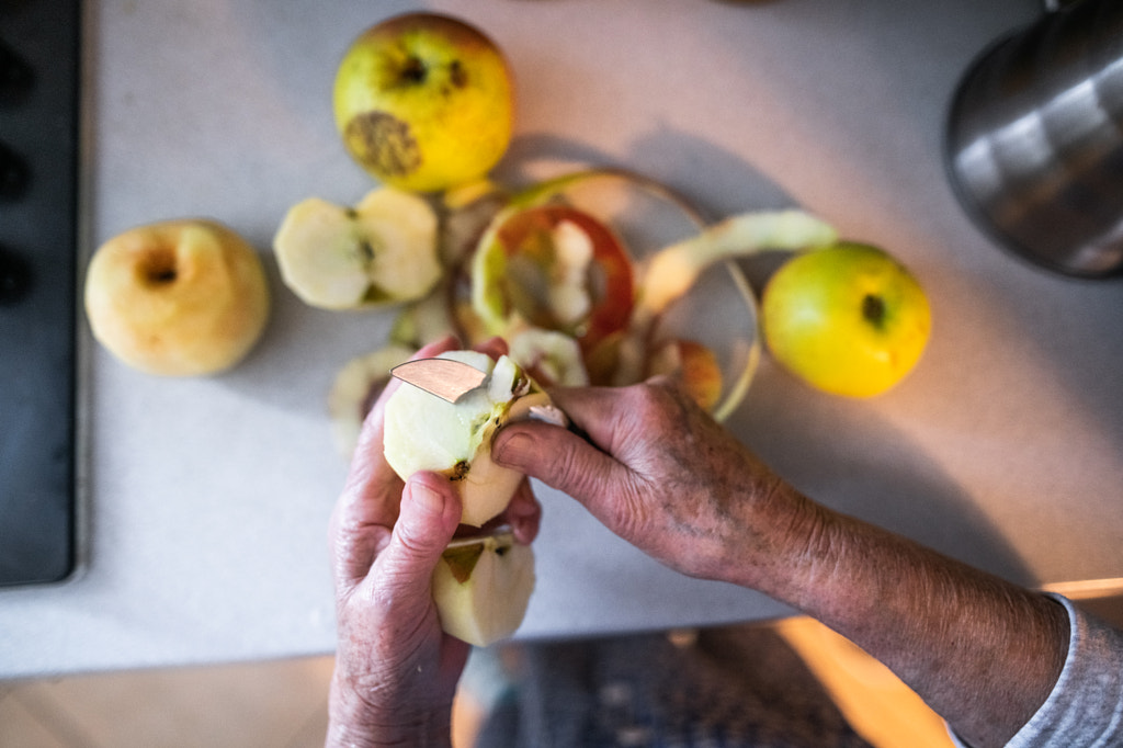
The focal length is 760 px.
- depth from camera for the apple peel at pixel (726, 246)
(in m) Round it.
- around 0.36 m
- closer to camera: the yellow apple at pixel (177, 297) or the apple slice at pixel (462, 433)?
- the apple slice
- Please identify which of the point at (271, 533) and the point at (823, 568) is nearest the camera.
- the point at (823, 568)
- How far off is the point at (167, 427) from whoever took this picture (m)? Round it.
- around 0.35 m
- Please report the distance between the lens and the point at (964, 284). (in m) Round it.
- around 0.37 m
